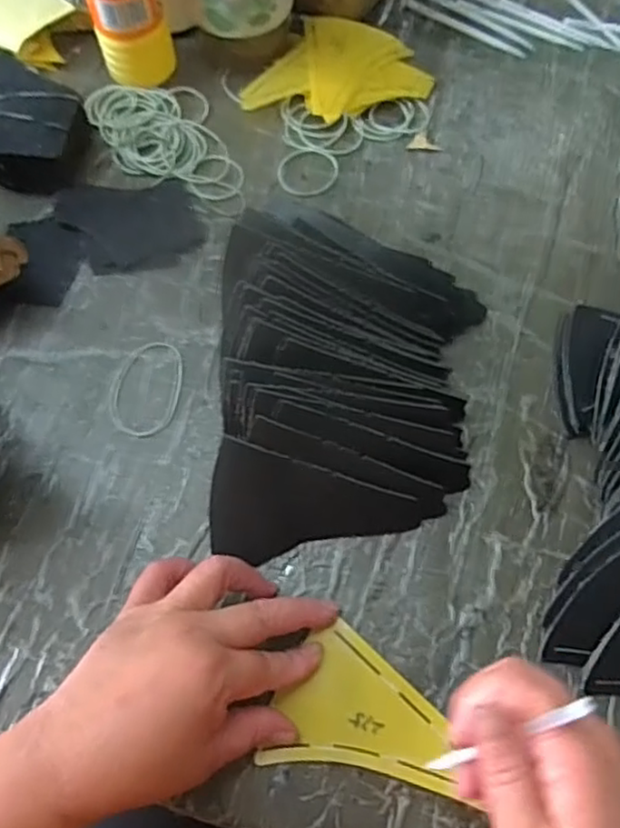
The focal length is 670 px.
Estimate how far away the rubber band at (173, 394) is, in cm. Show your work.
Edge pixels: (149, 342), (149, 438)
Physical size: about 6.3 cm
Size in the image = 438 - 342 = 96 px
Distance = focal length * physical size / size in the image = 670 * 6.3 / 96 = 44.0 cm
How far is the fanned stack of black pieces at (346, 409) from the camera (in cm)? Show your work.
Edge pixels: (252, 209), (254, 566)
Physical size: about 21.8 cm
Size in the image = sqrt((254 - 252)^2 + (566 - 209)^2) = 357 px
Distance = focal length * physical size / size in the image = 670 * 21.8 / 357 = 40.9 cm
